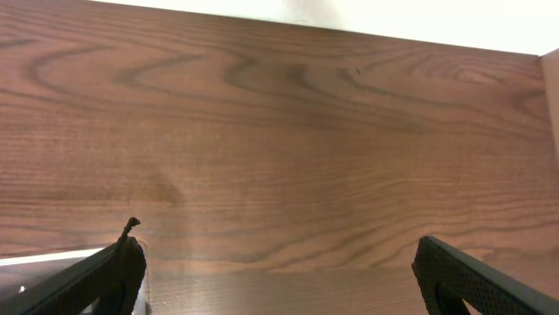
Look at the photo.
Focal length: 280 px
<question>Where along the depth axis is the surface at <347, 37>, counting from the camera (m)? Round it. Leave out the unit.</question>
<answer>0.44</answer>
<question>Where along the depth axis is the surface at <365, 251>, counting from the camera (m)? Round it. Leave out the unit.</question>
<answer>0.39</answer>
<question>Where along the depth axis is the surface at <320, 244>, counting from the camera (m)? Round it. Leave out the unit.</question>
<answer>0.38</answer>
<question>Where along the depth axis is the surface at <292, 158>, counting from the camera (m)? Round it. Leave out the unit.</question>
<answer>0.39</answer>
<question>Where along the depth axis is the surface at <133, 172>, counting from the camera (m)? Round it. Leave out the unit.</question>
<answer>0.35</answer>
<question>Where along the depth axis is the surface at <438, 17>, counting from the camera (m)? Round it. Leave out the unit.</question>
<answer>0.40</answer>
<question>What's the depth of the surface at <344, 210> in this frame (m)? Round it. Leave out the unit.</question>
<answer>0.39</answer>
